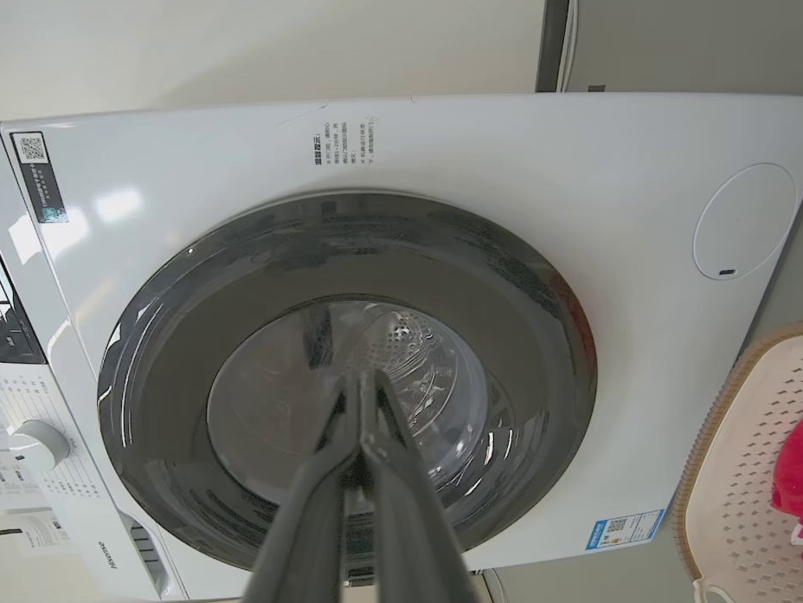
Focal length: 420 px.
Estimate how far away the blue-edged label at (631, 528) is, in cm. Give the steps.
Real size ≈ 10.4 cm
Opposite edges: (591, 535), (658, 524)
Size in the image = √((658 − 591)² + (535 − 524)²) = 68 px
Distance = focal length × real size ÷ size in the image = 420 × 10.4 ÷ 68 = 64.2 cm
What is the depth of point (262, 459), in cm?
51.2
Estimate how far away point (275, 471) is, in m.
0.523
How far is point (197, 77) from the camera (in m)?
0.751
